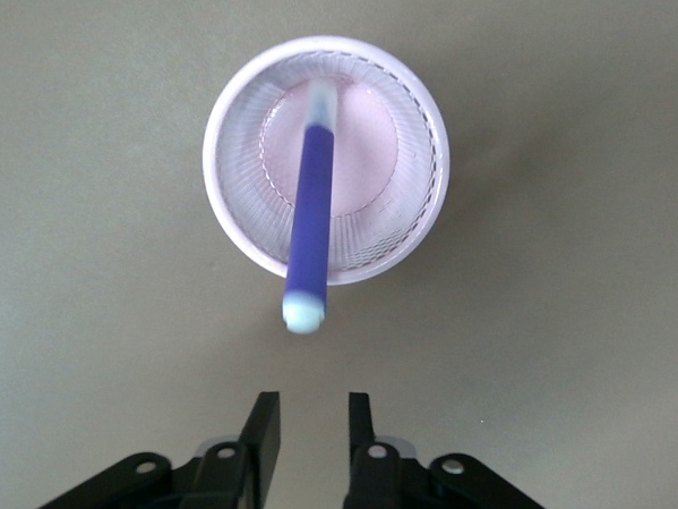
What's the z-distance of the spot at pixel (293, 505) from the camera?
1. 46.0 inches 2. 20.1 inches 3. 13.2 inches 4. 30.4 inches
3. 13.2 inches

Are the camera and the spot at pixel (595, 68) separated by more than 4 inches?
1. Yes 2. No
1. Yes

The spot at pixel (595, 68) from the spot at pixel (293, 505), distance?
1. 6.9 inches 2. 14.1 inches
2. 14.1 inches

Which is the more distant of the spot at pixel (129, 373) and the spot at pixel (91, 154)?
1. the spot at pixel (91, 154) 2. the spot at pixel (129, 373)
2. the spot at pixel (129, 373)

i need the depth for the spot at pixel (290, 304)
1. 3.1 inches 2. 6.0 inches
2. 6.0 inches

How far does the spot at pixel (518, 351) sit from the spot at pixel (129, 373)?
1. 10.5 inches 2. 2.2 inches 3. 4.8 inches
1. 10.5 inches

